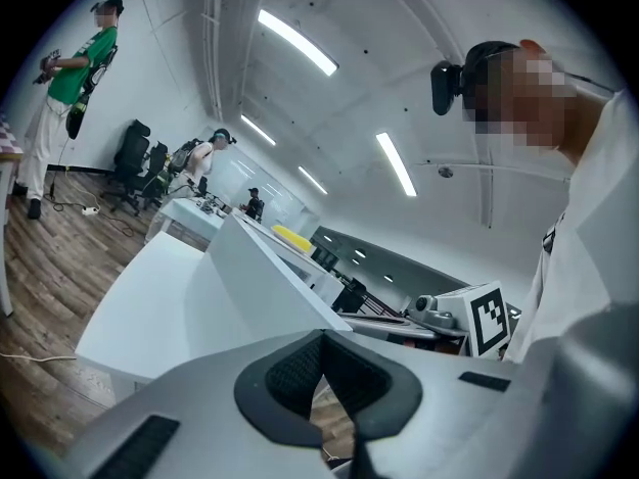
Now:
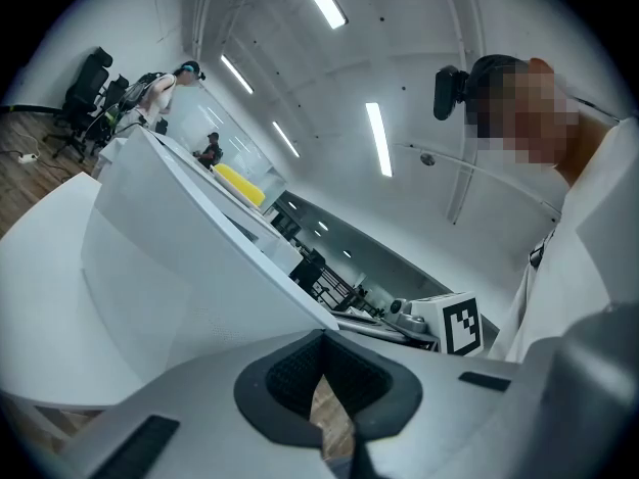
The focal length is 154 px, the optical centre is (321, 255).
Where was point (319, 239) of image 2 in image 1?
[358, 267]
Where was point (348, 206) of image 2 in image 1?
[380, 232]
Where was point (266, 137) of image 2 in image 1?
[295, 181]
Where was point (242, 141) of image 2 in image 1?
[274, 187]
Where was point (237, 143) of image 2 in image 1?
[270, 189]
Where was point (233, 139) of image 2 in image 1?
[266, 186]
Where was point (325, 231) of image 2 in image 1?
[363, 258]
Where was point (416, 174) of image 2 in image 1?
[439, 188]
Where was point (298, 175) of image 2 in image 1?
[328, 210]
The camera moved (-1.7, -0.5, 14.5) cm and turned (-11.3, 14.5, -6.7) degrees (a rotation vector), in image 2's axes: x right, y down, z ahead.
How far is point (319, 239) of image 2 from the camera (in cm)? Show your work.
Match in image 1: (358, 267)
Lens distortion: small
Without the rotation = (358, 267) rotated by (11.3, -14.5, 6.7) degrees = (319, 238)
Parallax in y = 238 - 239 = -1 px, too small to triangulate
Depth by eye ~ 575.8 cm
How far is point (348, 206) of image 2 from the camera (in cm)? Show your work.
Match in image 1: (380, 232)
Lens distortion: small
Without the rotation = (380, 232) rotated by (11.3, -14.5, 6.7) degrees = (344, 207)
Parallax in x = 344 - 348 = -4 px, too small to triangulate
Depth by eye ~ 400.6 cm
